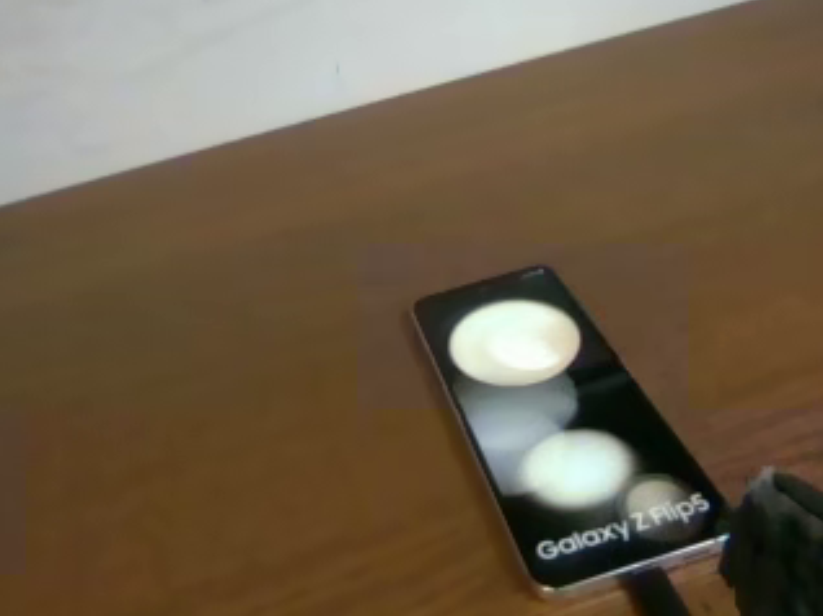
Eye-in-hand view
Prompt: How wide should I open the fingers to get around the phone located at (601, 487)? [cm] Reply in plain English.
Response: The estimated width of the phone located at (601, 487) is 7.1cm.

